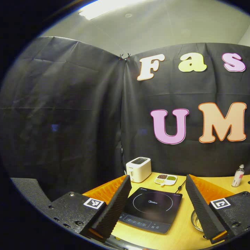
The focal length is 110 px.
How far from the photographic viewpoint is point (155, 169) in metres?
0.871

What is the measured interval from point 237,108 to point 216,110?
160 mm

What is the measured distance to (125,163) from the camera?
1071mm

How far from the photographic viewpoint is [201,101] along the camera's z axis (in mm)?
607

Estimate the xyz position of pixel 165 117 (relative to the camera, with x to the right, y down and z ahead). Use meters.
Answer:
(0.309, -0.066, 0.804)

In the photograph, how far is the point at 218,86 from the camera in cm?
51.4

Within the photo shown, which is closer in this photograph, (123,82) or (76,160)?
(76,160)

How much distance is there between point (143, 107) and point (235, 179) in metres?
0.948

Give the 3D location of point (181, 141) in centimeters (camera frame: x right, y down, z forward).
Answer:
(40.7, 13.9, 72.1)

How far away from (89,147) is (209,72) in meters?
1.092

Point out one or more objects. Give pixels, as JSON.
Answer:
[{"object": "pot", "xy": [196, 221]}, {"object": "black induction cooktop", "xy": [151, 211]}]

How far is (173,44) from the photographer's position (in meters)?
0.778

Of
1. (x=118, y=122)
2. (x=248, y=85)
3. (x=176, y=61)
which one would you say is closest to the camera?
(x=248, y=85)

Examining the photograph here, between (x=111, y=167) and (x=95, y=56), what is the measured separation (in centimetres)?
118.5

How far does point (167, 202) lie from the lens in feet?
1.289

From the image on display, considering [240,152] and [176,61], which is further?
[176,61]

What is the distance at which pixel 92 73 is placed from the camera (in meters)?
0.850

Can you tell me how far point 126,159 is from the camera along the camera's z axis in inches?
41.94
